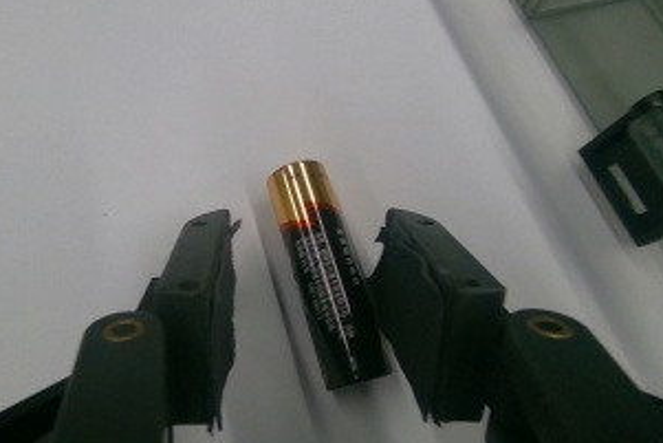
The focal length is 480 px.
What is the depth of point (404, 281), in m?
0.08
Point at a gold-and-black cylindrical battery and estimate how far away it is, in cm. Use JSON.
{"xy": [324, 265], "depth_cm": 10.1}
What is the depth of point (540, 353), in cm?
5.9
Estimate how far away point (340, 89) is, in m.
0.13
